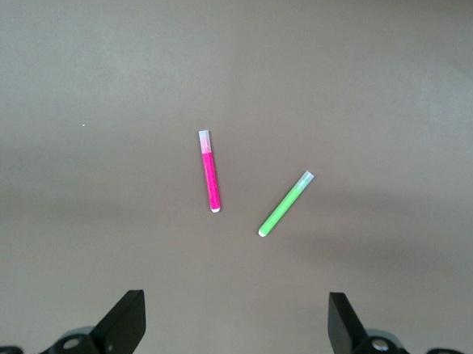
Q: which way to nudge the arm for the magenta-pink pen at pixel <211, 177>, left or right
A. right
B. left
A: B. left
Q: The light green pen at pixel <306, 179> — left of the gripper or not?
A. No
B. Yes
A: A. No
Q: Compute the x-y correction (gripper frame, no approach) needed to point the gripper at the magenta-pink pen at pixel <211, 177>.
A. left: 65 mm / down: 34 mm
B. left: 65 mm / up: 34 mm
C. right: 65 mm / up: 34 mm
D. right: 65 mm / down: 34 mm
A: B. left: 65 mm / up: 34 mm
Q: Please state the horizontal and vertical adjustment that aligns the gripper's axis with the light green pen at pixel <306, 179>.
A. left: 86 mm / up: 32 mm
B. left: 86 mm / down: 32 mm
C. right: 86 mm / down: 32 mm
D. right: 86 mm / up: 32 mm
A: D. right: 86 mm / up: 32 mm
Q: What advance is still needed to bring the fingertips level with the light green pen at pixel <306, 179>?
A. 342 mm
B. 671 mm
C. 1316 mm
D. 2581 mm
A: A. 342 mm
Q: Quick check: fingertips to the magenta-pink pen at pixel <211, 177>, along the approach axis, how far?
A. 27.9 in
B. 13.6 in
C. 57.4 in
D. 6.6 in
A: B. 13.6 in
